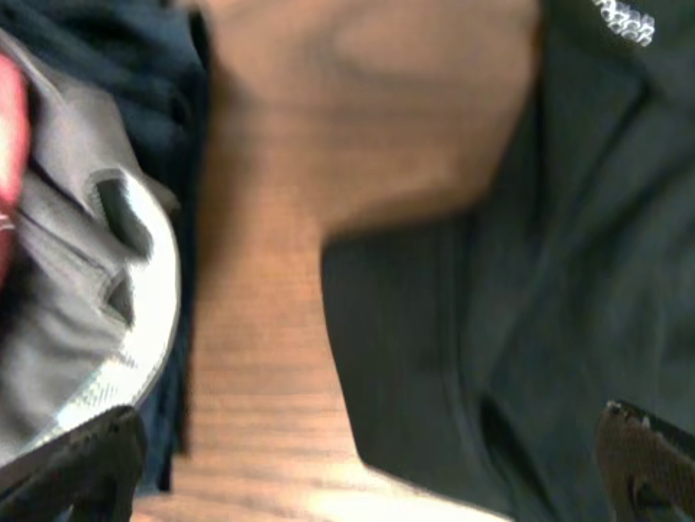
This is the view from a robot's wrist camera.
Operator: hey, could you tell me where the white logo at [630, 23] is compared to the gripper's fingertips? i'd like x, y, z in centimetres, with the camera's axes being x forward, y left, z up.
Robot: (13.5, -12.9, 15.1)
